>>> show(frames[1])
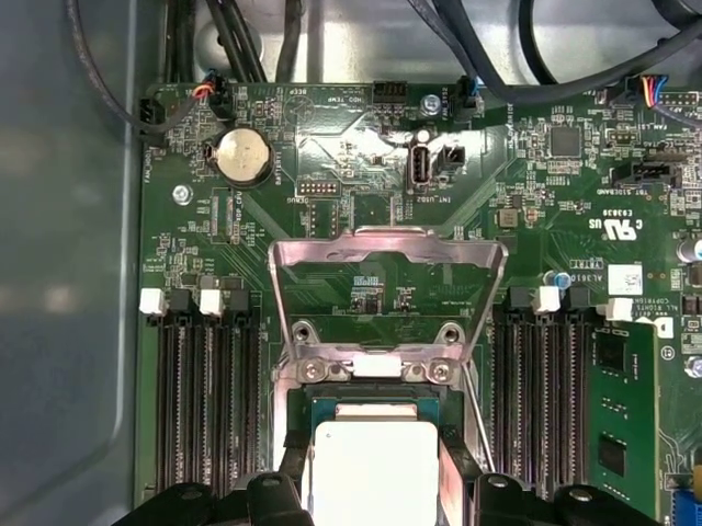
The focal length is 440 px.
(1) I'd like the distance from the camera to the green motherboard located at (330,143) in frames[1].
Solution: Roughly 166 mm
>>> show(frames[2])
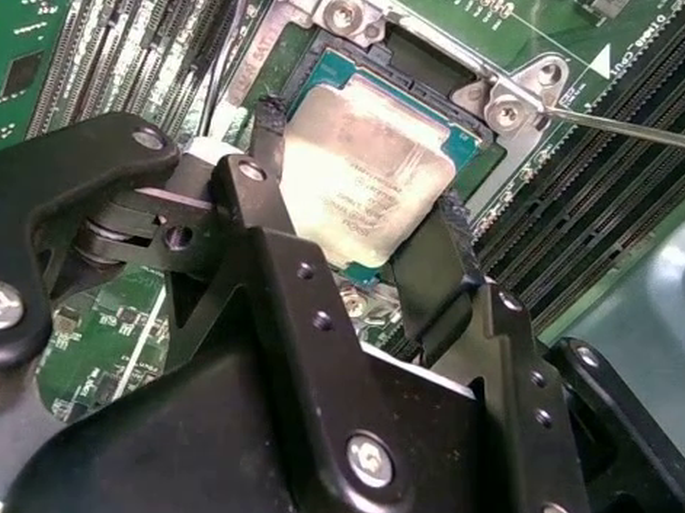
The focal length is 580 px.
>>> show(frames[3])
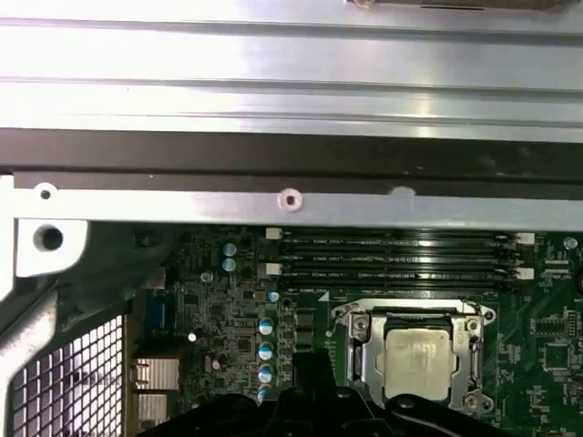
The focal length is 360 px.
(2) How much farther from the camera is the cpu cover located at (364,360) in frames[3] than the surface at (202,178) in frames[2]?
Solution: 107 mm
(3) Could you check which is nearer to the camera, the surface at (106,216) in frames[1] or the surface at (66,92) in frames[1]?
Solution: The surface at (66,92) in frames[1]
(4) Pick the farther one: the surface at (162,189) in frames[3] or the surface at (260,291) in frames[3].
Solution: The surface at (260,291) in frames[3]
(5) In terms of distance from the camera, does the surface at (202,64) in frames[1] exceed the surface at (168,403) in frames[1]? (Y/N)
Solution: Y
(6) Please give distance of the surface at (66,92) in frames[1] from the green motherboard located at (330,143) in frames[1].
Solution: Roughly 86 mm
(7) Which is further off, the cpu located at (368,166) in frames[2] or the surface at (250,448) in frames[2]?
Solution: The cpu located at (368,166) in frames[2]
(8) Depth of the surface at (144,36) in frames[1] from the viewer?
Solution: Roughly 169 mm
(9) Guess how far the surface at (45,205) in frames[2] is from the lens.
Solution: Roughly 75 mm
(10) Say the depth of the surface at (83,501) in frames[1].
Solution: Roughly 136 mm
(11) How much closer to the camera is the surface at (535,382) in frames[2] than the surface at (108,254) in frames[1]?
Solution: 53 mm
